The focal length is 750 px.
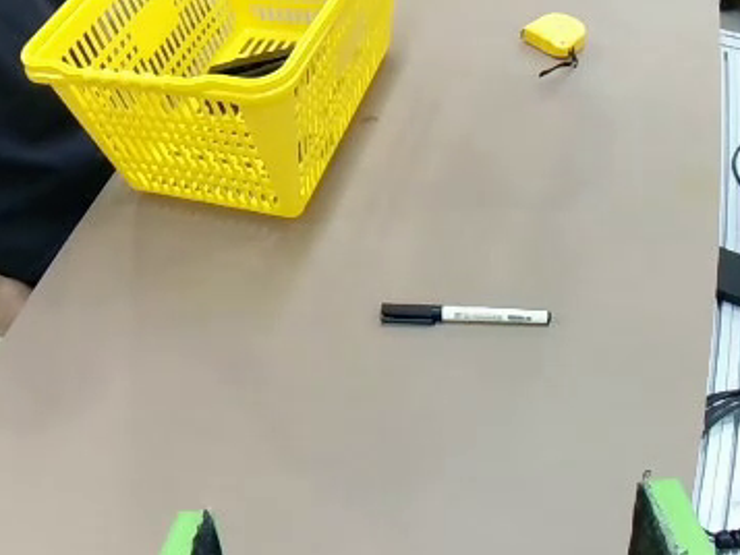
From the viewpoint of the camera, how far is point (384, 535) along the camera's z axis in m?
0.502

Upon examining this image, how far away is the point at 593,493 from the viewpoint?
503mm

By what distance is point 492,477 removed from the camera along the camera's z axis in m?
0.520

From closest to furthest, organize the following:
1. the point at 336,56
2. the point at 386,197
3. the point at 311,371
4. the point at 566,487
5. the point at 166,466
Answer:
the point at 566,487
the point at 166,466
the point at 311,371
the point at 336,56
the point at 386,197

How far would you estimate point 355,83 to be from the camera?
2.359 feet

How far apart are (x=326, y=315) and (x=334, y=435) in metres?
0.109

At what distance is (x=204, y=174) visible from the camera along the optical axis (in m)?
0.652

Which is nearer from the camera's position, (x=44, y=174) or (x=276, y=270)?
(x=276, y=270)

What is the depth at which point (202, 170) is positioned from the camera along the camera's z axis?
25.30 inches

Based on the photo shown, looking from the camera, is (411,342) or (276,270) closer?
(411,342)

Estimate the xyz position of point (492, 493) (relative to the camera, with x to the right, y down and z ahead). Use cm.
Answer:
(8.7, 15.3, 51.2)

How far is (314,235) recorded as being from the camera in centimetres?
67.1

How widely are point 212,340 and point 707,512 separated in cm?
47.2

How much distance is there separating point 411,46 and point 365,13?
15.7cm

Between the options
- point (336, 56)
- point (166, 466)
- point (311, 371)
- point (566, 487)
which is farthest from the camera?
point (336, 56)

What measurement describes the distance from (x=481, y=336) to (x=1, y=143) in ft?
1.838

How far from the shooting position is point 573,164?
694 mm

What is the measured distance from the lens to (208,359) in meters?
0.602

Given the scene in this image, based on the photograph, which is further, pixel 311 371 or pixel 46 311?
pixel 46 311

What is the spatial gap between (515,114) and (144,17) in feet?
1.273

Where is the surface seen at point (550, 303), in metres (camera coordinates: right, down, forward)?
(0.148, 0.021, 0.603)

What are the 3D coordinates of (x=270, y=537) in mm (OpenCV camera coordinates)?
(-71, 184, 508)

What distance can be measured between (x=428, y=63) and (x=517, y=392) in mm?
411
